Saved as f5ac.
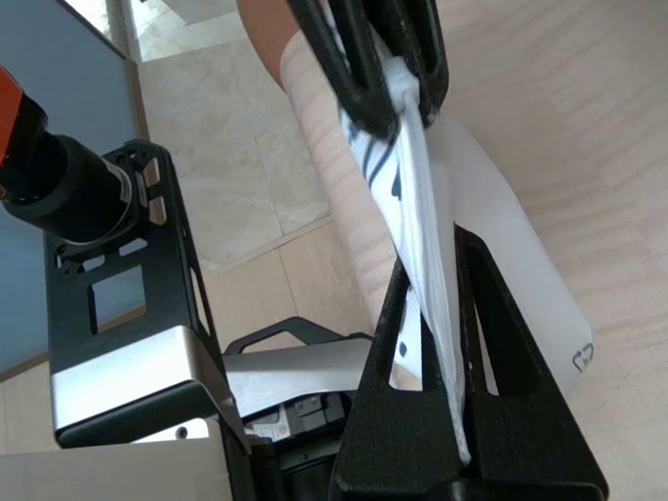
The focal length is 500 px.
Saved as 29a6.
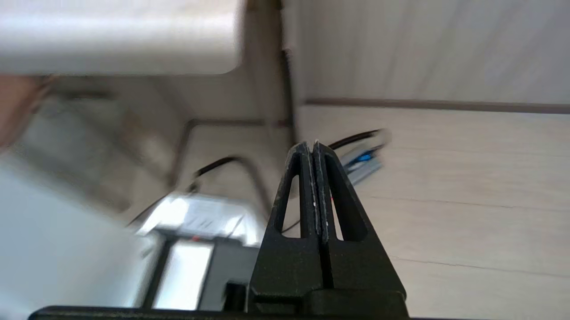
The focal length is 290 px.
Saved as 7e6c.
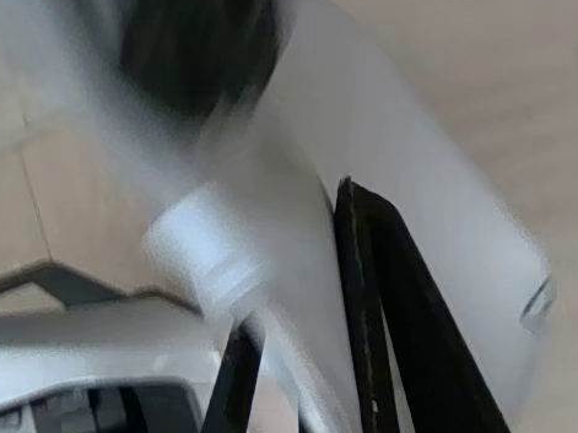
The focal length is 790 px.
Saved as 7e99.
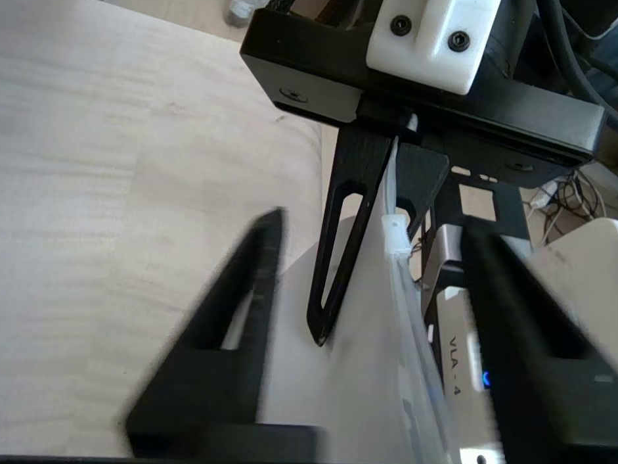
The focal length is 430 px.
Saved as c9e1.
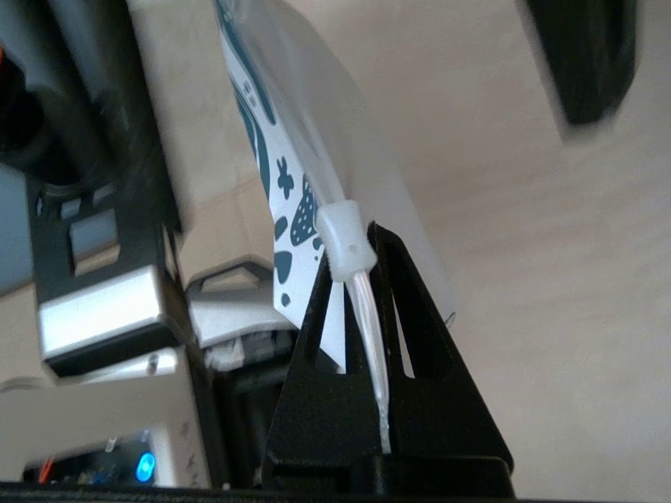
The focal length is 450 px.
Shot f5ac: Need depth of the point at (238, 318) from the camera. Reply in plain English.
That's 120.6 cm.
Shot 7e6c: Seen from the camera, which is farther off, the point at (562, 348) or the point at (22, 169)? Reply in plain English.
That would be the point at (22, 169).
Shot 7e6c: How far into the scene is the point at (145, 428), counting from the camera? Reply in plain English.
Roughly 77.7 cm.
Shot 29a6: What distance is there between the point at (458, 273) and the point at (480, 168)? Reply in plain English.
It comes to 37.6 cm.
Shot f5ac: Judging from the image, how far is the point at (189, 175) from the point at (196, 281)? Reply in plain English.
They're about 98.0 cm apart.
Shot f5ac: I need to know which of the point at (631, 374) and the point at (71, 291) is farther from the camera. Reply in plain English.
My answer is the point at (71, 291).
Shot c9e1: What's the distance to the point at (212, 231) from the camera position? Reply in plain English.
The point at (212, 231) sits about 117.0 cm away.
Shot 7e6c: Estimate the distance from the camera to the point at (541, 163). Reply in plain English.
That's 22.4 cm.
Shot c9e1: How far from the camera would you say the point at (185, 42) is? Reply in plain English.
About 137.1 cm from the camera.
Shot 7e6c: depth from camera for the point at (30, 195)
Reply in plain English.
Looks like 112.4 cm.
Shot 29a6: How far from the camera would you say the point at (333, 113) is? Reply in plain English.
Somewhere near 117.7 cm.
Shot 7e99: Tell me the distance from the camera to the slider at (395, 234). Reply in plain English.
It's about 12.4 cm away.
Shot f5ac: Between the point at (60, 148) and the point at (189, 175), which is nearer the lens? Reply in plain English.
The point at (60, 148) is in front.
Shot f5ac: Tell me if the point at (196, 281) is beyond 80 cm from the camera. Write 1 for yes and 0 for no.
0
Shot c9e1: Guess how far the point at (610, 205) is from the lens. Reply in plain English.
Estimated at 20.6 cm.
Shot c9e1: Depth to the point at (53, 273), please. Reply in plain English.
It's roughly 47.3 cm from the lens.
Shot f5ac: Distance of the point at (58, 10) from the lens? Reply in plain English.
Close to 142.4 cm.
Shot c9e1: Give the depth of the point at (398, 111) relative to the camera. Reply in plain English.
It's 24.4 cm away.
